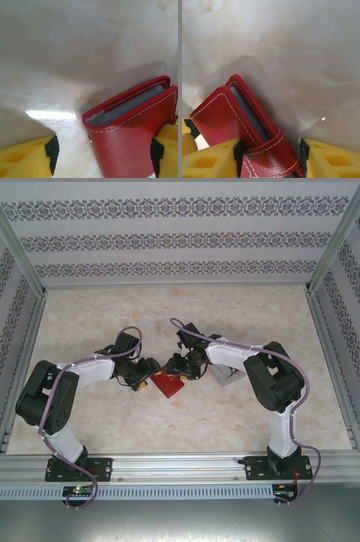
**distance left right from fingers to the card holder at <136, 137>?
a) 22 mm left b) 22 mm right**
b

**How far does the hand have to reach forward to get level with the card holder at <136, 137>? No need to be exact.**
10 mm.

